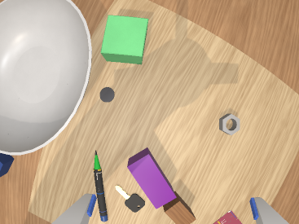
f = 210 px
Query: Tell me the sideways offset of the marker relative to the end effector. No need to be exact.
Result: 103 mm to the left
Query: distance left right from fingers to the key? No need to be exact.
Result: 64 mm to the left
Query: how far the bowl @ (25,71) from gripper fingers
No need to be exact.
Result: 261 mm
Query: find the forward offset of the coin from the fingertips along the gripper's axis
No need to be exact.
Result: 156 mm
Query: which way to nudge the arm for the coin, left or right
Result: left
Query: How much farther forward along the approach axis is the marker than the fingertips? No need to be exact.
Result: 85 mm
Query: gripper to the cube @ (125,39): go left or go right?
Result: left
